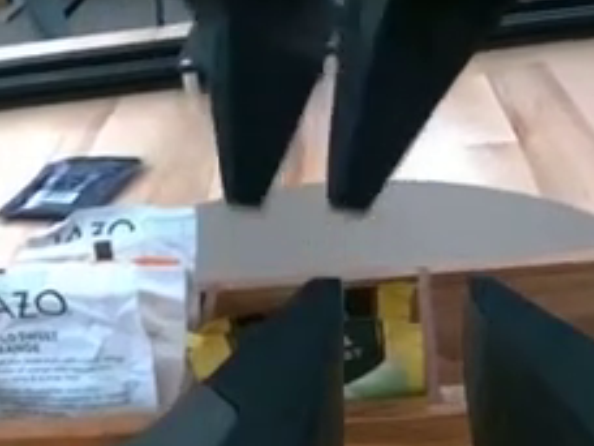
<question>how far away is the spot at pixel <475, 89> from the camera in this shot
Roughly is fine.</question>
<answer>The distance between the lens and the spot at pixel <475, 89> is 0.57 metres.</answer>
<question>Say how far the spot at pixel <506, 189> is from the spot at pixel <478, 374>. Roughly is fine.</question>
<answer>The actual distance between the spot at pixel <506, 189> and the spot at pixel <478, 374> is close to 0.37 metres.</answer>
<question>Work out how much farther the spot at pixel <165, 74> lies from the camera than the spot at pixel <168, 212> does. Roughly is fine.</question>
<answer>Measured from the camera, the spot at pixel <165, 74> sits behind the spot at pixel <168, 212> by 0.35 metres.</answer>
